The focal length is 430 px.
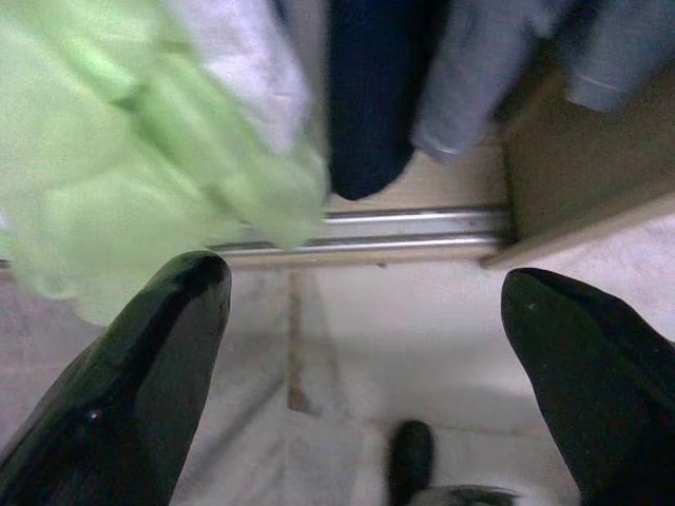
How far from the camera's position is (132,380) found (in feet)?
0.194

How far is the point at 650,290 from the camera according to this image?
0.635 meters

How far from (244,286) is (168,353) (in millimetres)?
608

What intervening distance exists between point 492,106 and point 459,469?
0.521m

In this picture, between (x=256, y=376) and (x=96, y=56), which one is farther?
(x=256, y=376)

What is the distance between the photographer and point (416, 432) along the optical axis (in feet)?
2.008

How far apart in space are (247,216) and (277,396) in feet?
1.320

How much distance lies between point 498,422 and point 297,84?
1.840ft

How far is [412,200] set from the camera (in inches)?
21.26

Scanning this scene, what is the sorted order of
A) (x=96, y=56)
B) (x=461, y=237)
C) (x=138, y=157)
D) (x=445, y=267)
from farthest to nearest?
(x=445, y=267) → (x=461, y=237) → (x=138, y=157) → (x=96, y=56)

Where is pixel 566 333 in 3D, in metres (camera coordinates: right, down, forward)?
(0.041, 0.015, 0.078)

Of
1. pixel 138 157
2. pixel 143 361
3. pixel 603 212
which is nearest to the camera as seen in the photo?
pixel 143 361

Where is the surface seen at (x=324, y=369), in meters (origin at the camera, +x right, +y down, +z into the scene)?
(-0.024, 0.174, 0.636)

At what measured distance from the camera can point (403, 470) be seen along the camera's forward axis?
1.979 ft

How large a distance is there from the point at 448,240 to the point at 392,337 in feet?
0.601

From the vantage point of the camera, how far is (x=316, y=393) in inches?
24.85

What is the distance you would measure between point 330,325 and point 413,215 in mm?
217

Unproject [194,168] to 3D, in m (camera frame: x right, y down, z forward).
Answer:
(-0.082, -0.048, 0.240)

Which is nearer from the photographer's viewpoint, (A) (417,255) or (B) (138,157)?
(B) (138,157)

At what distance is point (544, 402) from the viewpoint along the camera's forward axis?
8.5cm

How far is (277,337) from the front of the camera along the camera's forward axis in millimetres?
644

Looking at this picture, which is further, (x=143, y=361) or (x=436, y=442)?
(x=436, y=442)

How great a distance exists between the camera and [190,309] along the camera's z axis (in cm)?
7.6
